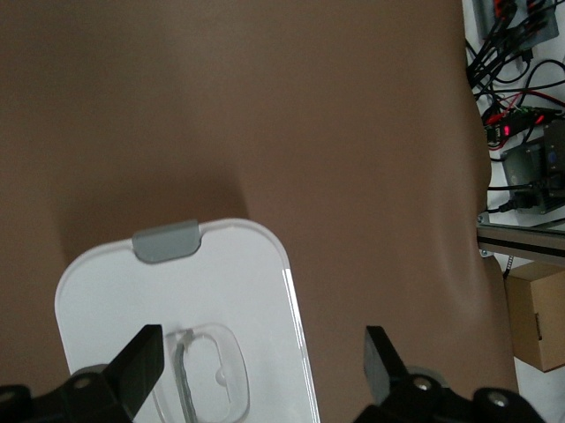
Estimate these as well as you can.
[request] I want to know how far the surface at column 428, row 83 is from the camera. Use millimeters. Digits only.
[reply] 564
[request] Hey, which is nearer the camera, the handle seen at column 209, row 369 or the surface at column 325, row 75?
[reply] handle seen at column 209, row 369
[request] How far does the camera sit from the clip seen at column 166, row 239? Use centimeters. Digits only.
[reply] 33.5
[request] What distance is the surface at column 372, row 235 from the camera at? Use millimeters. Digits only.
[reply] 556
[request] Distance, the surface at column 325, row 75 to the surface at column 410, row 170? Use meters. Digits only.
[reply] 0.208
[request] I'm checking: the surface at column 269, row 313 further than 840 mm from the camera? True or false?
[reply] False.
